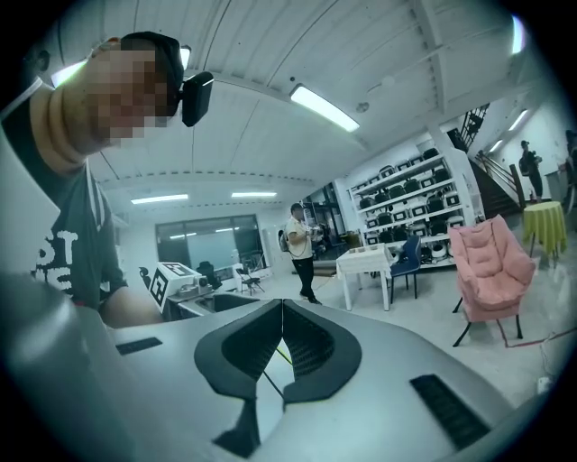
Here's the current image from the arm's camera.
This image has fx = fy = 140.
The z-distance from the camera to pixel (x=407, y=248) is 1.55 metres.
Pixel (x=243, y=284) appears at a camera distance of 3.88 metres.
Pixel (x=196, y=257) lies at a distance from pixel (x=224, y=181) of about 2.65 metres.
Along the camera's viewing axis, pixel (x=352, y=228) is 6.60 metres out.
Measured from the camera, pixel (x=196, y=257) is 3.78 metres away.
